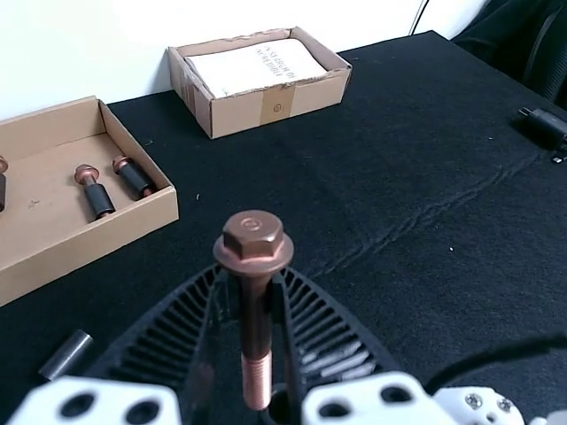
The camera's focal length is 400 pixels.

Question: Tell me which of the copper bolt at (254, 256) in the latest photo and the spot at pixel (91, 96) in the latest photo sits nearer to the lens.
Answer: The copper bolt at (254, 256) in the latest photo

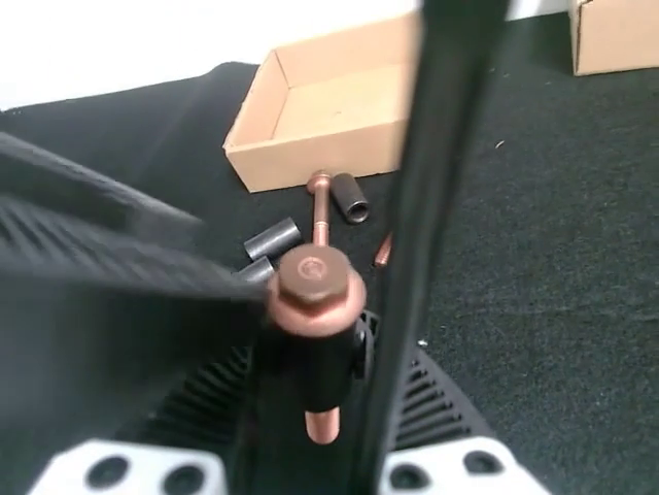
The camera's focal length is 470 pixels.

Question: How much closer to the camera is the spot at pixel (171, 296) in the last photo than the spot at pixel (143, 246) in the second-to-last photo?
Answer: 0.234 metres

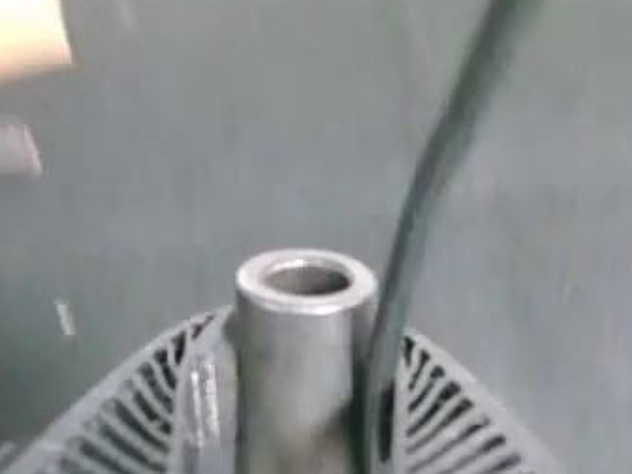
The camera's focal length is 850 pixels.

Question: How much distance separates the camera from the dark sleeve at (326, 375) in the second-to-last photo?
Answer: About 0.112 metres

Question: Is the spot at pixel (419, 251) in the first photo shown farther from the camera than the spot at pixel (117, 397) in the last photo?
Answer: Yes

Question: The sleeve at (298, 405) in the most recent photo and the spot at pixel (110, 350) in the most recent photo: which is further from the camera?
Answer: The spot at pixel (110, 350) in the most recent photo

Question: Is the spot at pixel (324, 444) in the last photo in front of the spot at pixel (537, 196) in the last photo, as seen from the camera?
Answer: Yes

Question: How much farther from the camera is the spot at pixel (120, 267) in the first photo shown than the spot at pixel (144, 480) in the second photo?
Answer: 0.232 metres

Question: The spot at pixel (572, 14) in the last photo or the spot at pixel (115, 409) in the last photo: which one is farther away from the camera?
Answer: The spot at pixel (572, 14) in the last photo

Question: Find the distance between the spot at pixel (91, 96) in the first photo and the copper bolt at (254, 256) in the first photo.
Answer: About 0.372 metres

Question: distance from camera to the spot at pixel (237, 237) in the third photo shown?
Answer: About 0.327 metres

